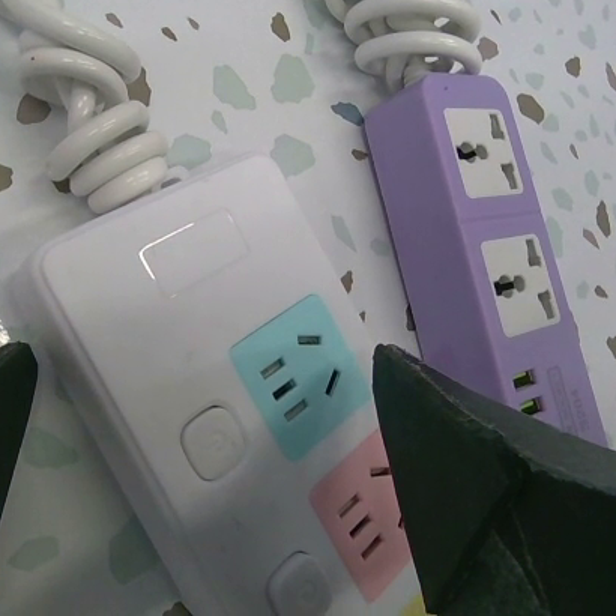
**If the white power strip located at <199, 323> stays put and the purple power strip located at <475, 259> is nudged sideways toward it, is the purple power strip located at <475, 259> nudged right or left?
A. left
B. right**
A.

**To move the white power strip located at <199, 323> onto the spot of the purple power strip located at <475, 259> by the shortest path, which way does it go in the image, right or left?
A. right
B. left**
A.

